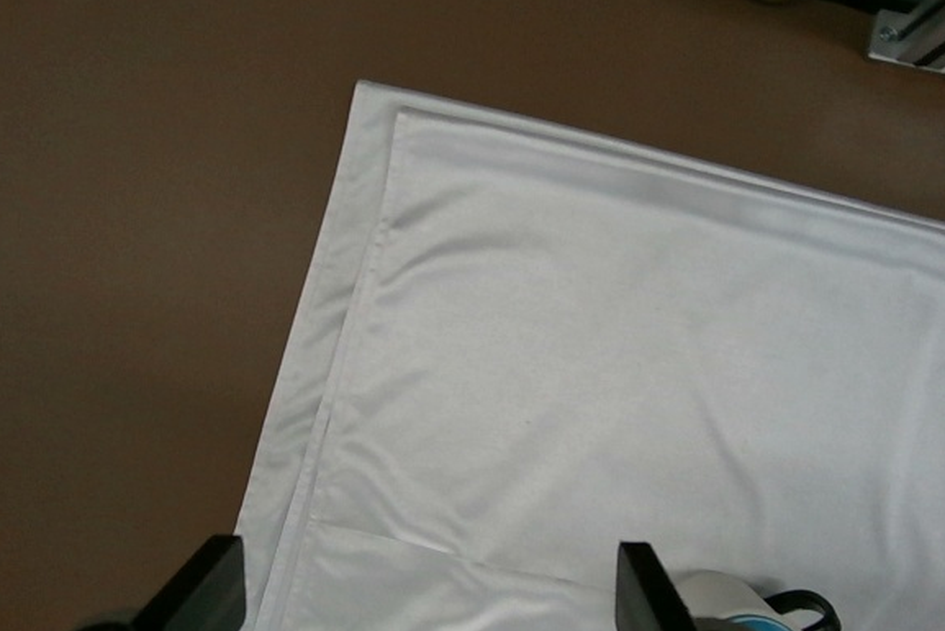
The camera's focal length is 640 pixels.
Operator: By how much should the gripper move forward to bring its tips level with the mug @ (726, 599)? (Unit: cm) Leave out the unit.
Robot: 27.8
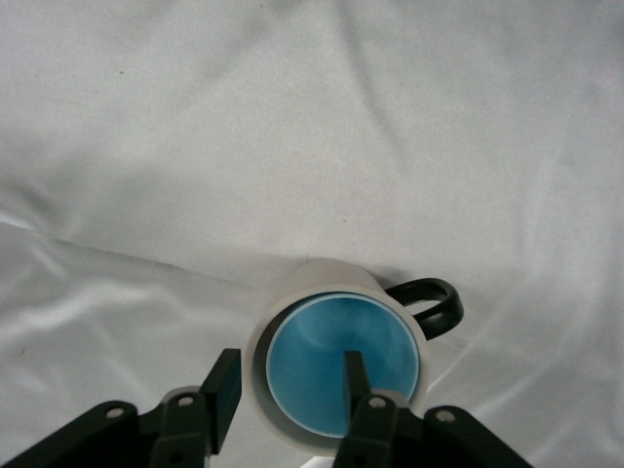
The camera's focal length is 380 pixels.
Operator: By how much should the gripper move forward to bring its tips level with the cup @ (322, 362)? (Unit: cm) Leave out the unit.
Robot: 8.0
